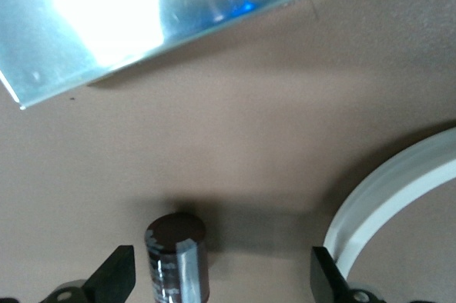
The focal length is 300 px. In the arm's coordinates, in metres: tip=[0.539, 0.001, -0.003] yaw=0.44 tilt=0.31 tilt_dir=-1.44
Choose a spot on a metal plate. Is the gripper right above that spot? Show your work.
Metal plate: pixel (146, 17)
Going straight down, the gripper lands at: (223, 256)
Gap right in the picture: about -0.011 m
Gap up in the picture: about 0.122 m
Picture right, in the arm's axes = (cos(yaw), sin(yaw)) = (cos(0.44), sin(0.44)) = (0.905, 0.426)
Picture up, in the arm's axes = (-sin(yaw), cos(yaw)) = (-0.426, 0.905)
Move = gap right * picture right + gap up * picture up = -0.011 * (0.905, 0.426) + 0.122 * (-0.426, 0.905) = (-0.062, 0.106) m
New position = tip + move = (0.539, 0.001) + (-0.062, 0.106) = (0.477, 0.107) m
Length of the move = sqrt((-0.062)^2 + 0.106^2) = 0.123 m
Lined up (within 0.02 m)? 0.123 >= 0.02, so no
